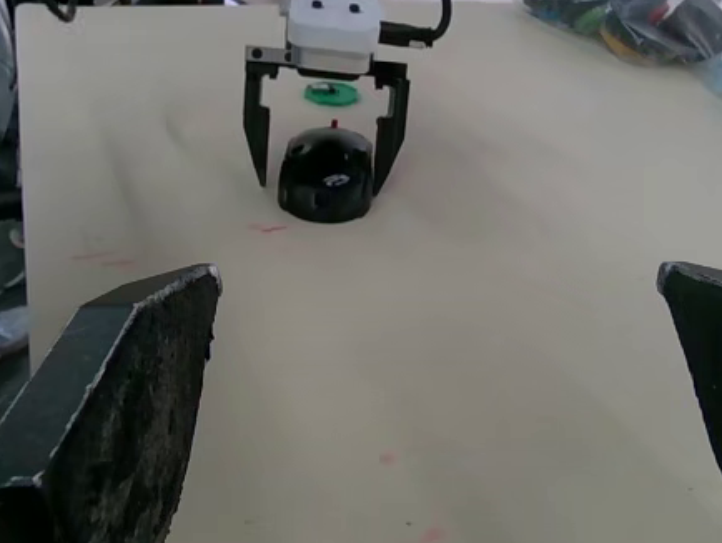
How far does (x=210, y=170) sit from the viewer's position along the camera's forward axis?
436mm

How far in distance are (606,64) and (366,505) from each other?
2.096 ft

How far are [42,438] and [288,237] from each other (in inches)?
12.70

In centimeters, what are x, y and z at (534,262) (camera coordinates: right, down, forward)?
(10.1, -0.5, 37.9)

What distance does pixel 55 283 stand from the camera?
329 millimetres

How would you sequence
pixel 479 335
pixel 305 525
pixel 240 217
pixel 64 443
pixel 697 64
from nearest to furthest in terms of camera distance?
pixel 64 443, pixel 305 525, pixel 479 335, pixel 240 217, pixel 697 64

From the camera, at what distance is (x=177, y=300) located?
3.38 inches

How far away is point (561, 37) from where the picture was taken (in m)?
0.798

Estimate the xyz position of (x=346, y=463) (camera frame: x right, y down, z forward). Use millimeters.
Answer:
(-6, 73, 252)

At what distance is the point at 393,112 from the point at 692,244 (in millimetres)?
209

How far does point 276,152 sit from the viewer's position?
469mm

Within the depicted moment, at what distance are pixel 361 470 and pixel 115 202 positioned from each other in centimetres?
23.8

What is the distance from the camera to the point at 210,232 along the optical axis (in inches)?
14.88

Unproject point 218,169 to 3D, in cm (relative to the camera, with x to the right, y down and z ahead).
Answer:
(-9.6, -6.9, 43.9)

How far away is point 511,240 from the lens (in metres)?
0.396

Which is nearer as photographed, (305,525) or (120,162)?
(305,525)

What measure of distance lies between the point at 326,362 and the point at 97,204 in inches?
7.45

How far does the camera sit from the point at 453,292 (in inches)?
13.73

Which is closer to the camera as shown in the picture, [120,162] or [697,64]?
[120,162]

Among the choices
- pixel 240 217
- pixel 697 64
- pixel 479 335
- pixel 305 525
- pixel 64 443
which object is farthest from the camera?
pixel 697 64

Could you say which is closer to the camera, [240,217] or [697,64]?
[240,217]

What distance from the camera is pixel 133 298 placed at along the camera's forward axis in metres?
0.077

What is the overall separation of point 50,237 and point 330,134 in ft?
0.571
